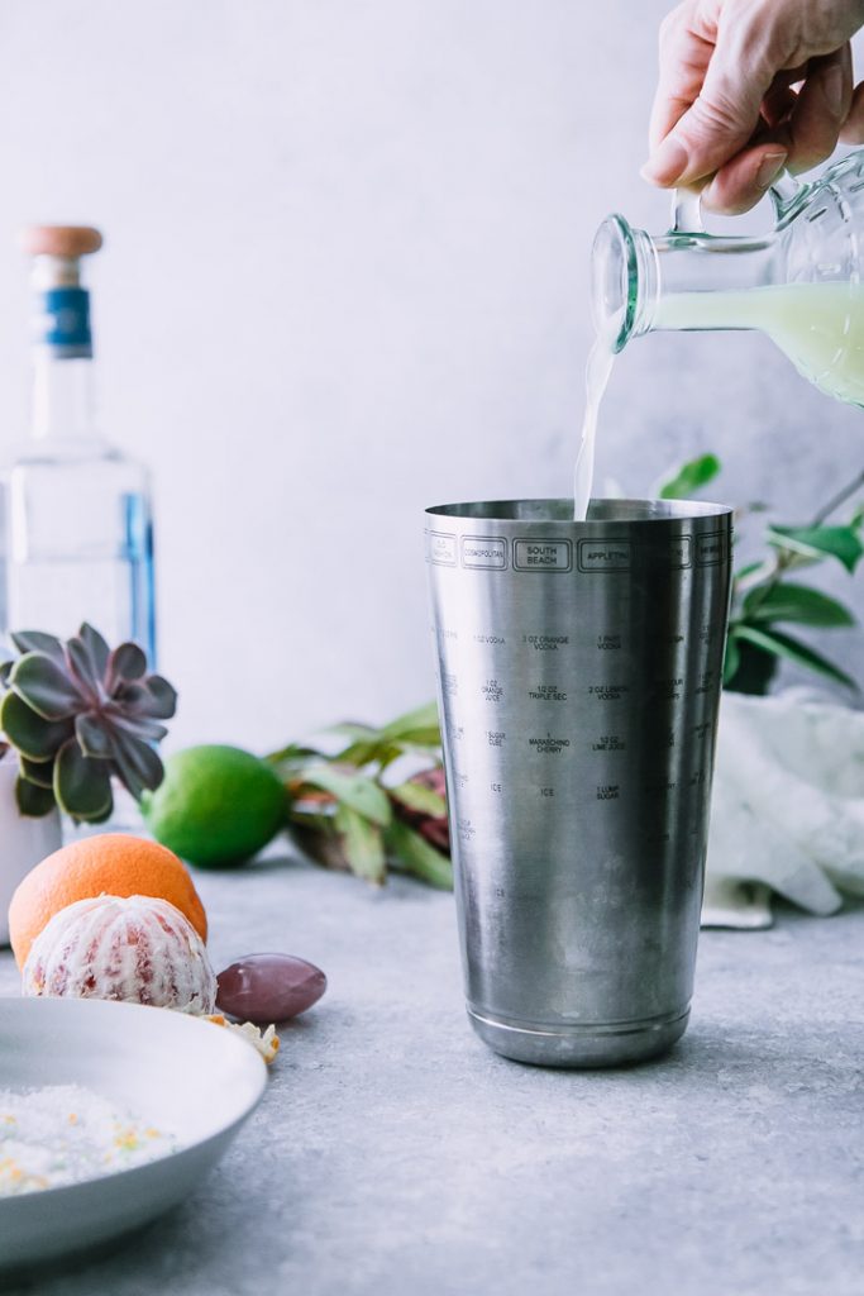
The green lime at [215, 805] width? approx. 5.1 centimeters
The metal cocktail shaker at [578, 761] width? approx. 8.3 centimeters
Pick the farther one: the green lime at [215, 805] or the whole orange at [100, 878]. the green lime
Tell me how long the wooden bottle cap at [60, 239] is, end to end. approx. 3.5 centimeters
